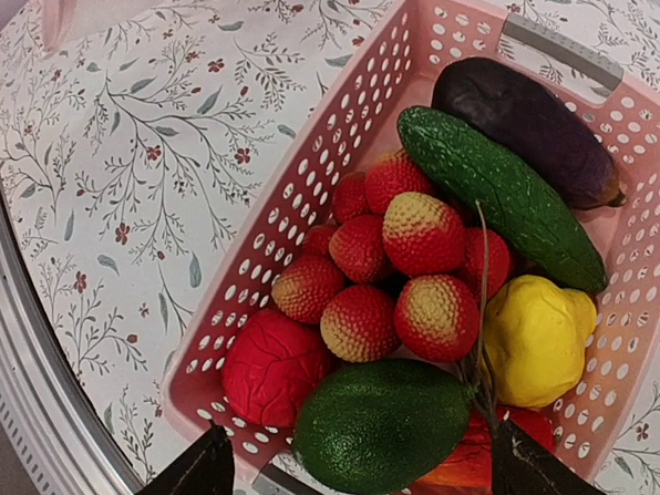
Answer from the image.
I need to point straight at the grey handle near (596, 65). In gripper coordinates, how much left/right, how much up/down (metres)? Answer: In the end effector's frame, pointing the fingers straight at the grey handle near (596, 65) calls for a shift of 0.141 m right and 0.112 m up.
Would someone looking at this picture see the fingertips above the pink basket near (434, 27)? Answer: No.
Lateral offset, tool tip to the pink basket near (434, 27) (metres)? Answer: For the pink basket near (434, 27): 0.052 m right.
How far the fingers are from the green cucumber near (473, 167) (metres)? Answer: Distance is 0.133 m.
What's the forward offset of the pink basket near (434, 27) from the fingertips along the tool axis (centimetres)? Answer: 20.0 cm forward.
